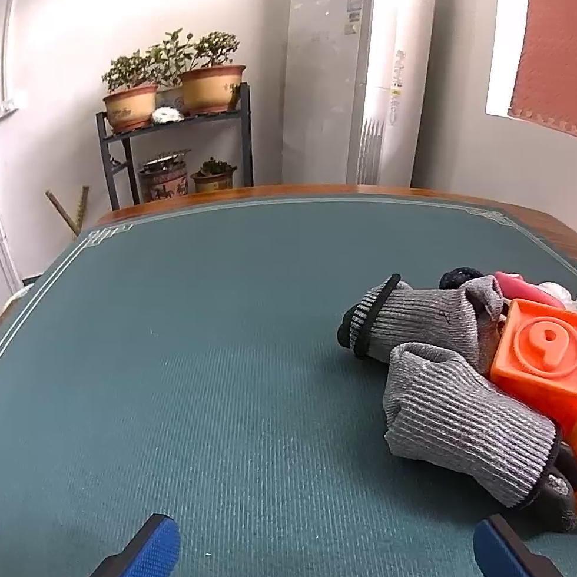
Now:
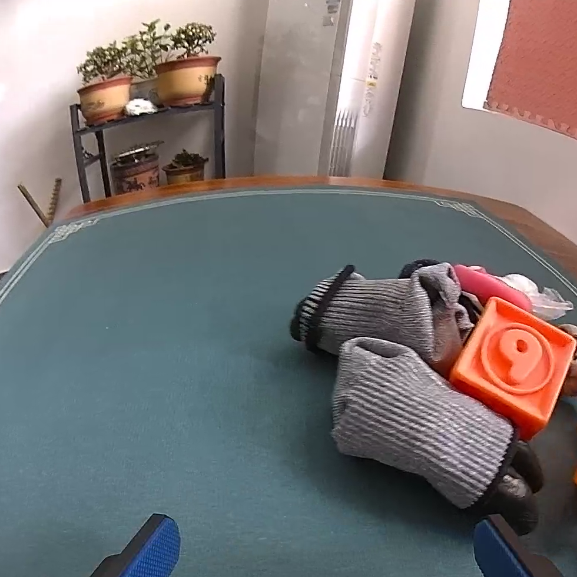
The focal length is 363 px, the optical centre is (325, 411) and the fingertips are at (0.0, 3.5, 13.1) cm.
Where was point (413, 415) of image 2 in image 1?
[463, 417]
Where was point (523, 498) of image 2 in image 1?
[566, 496]
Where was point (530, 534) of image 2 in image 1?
[570, 531]
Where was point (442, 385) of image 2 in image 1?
[489, 389]
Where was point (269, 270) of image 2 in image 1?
[309, 279]
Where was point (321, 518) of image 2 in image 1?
[372, 518]
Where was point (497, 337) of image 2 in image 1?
[526, 330]
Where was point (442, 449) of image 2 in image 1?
[492, 450]
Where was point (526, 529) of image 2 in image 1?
[567, 526]
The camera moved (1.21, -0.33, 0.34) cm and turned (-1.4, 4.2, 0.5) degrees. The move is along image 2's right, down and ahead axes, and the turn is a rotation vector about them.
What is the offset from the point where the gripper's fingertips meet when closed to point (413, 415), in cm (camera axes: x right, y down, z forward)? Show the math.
Match in image 1: (463, 417)
Lens distortion: too large to triangulate
Estimated depth ≈ 15.1 cm
Right of the camera = (x - centre x) · depth / focal length = (413 - 325) · 15.1 / 363 = 3.7 cm
Down from the camera = (y - centre y) · depth / focal length = (415 - 411) · 15.1 / 363 = 0.2 cm
Offset = (right, down, depth) - fingertips = (3.7, 0.2, 15.1) - (0.0, 3.5, 13.1) = (3.7, -3.3, 2.0) cm
Would the fingertips close on that exact spot? no
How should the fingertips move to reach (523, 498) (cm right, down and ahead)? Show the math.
Match in image 1: (566, 496)
Lens distortion: too large to triangulate
Estimated depth ≈ 14.2 cm
Right of the camera ≈ 8.9 cm
Down from the camera ≈ 3.9 cm
Offset = (right, down, depth) - fingertips = (8.9, 3.9, 14.2) - (0.0, 3.5, 13.1) = (8.9, 0.4, 1.1) cm
Would the fingertips close on that exact spot? no
